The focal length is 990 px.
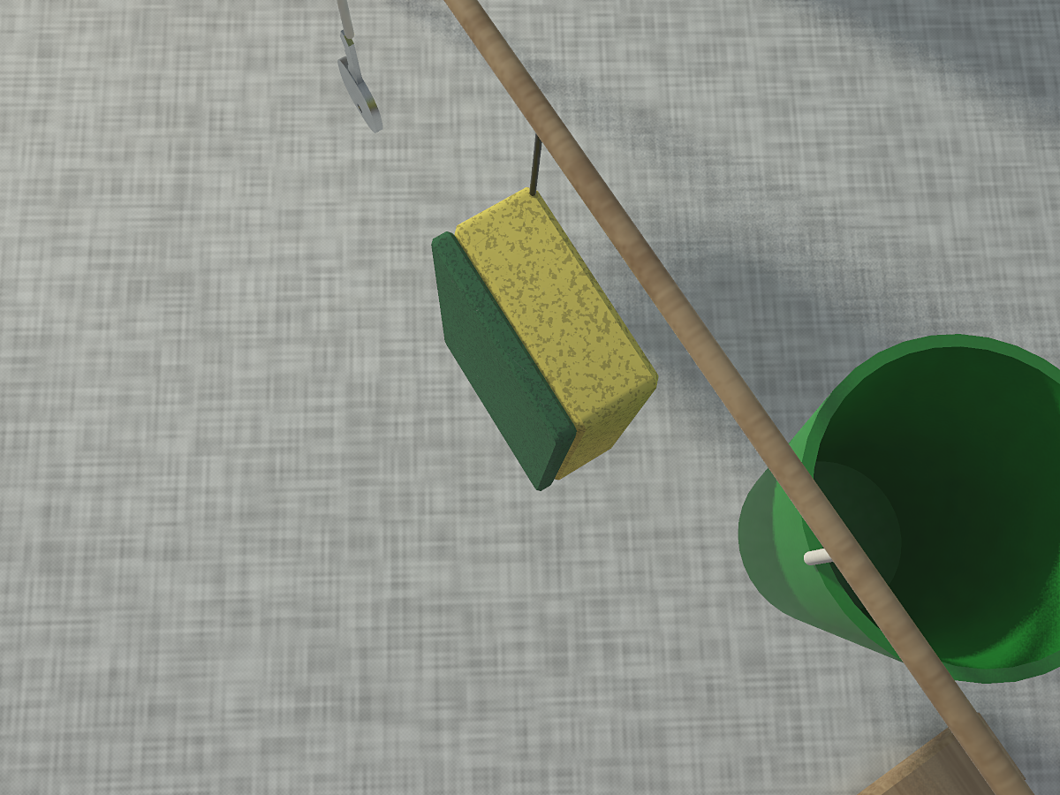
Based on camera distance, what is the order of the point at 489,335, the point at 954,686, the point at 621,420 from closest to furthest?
1. the point at 954,686
2. the point at 489,335
3. the point at 621,420

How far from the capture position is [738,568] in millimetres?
415

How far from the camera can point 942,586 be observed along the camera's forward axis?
0.282 m

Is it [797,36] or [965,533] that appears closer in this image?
[965,533]

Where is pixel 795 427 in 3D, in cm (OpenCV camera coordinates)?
(11.5, 1.3, 42.9)

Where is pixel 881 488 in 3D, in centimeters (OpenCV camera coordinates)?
(11.2, 2.9, 31.7)

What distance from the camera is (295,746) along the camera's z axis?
0.392 meters

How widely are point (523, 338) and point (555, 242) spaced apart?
2.6cm

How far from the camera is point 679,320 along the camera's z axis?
20.2 centimetres

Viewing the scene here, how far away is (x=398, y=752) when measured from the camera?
39.3cm

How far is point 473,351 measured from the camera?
0.284m

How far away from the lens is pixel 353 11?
463 mm

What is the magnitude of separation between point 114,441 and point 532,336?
0.247 m

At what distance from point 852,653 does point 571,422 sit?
23.2 centimetres

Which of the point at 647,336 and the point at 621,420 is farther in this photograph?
the point at 647,336

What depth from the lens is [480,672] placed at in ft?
1.317

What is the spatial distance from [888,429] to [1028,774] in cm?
21.1
